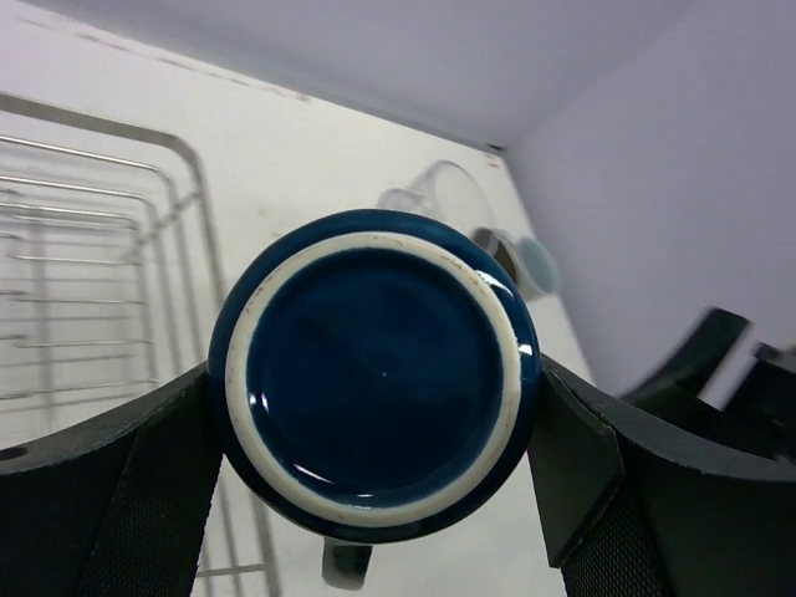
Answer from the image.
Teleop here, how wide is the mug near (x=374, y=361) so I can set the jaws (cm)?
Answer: Approximately 7.8 centimeters
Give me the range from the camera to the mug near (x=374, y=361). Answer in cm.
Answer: Approximately 11.4 centimeters
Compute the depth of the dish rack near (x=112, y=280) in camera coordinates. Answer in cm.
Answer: Approximately 36.4 centimeters
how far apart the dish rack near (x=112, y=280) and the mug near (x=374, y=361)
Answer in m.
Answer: Approximately 0.331 meters
